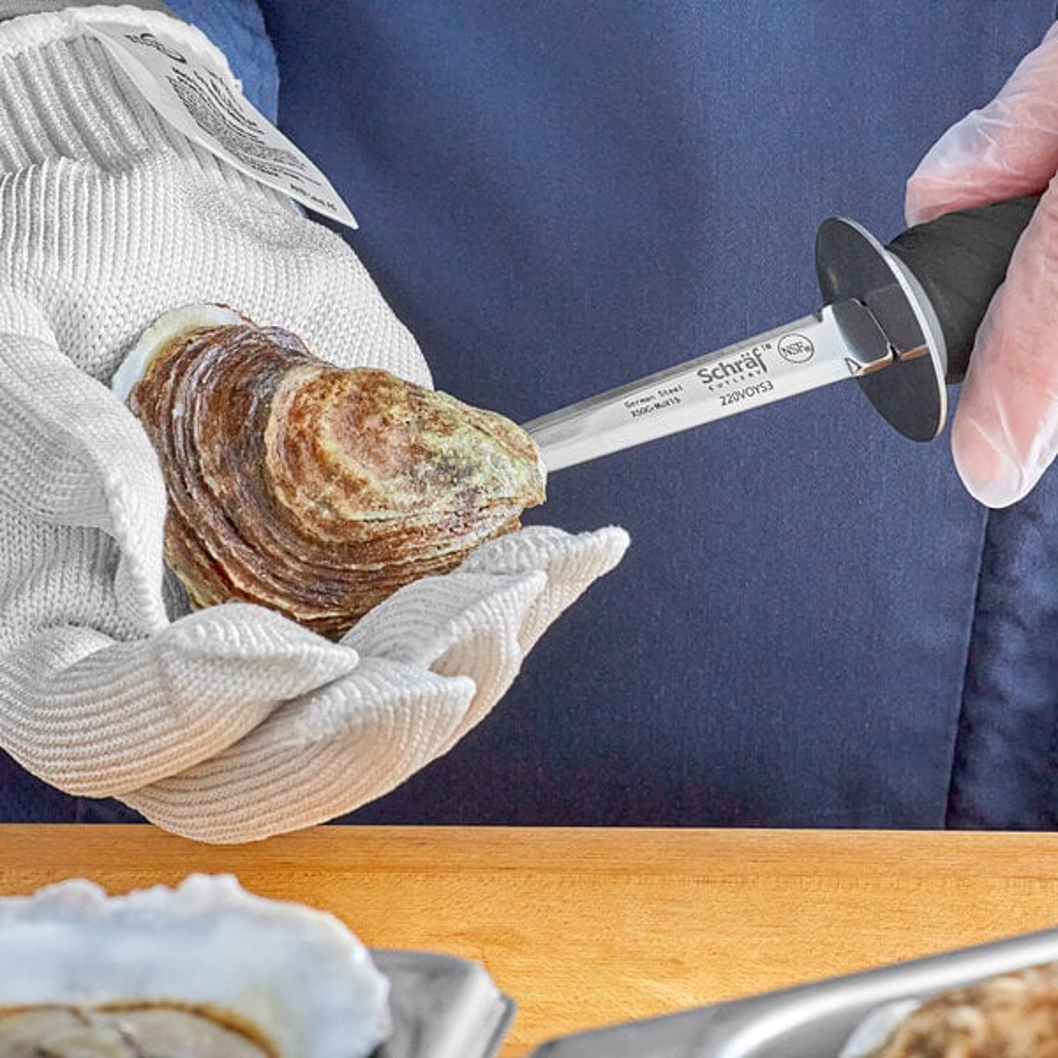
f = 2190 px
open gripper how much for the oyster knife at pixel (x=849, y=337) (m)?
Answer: 0.048 m
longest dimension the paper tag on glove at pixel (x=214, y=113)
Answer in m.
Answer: 0.073 m
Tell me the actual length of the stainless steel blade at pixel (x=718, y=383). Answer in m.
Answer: 0.075 m
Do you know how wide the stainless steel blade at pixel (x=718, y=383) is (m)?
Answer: 0.013 m
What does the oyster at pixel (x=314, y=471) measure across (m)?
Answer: 0.049 m
